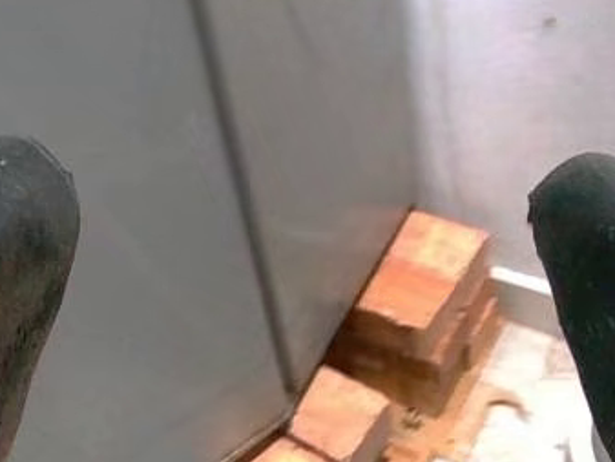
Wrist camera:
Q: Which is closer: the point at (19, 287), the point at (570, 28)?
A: the point at (19, 287)
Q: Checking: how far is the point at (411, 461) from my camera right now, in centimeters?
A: roughly 97.9 cm
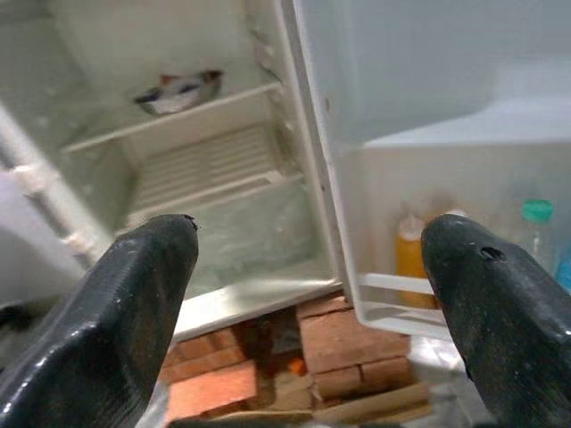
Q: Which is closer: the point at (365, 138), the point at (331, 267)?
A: the point at (365, 138)
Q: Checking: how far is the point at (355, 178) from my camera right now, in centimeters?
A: roughly 47.3 cm
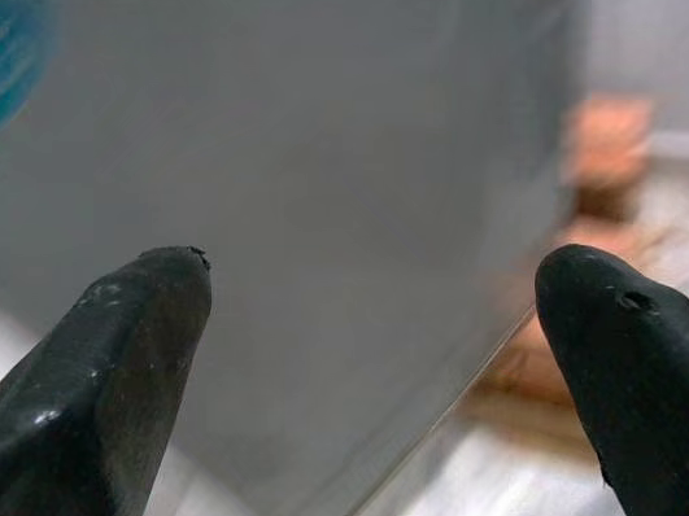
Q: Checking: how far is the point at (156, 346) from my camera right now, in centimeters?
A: roughly 7.4 cm
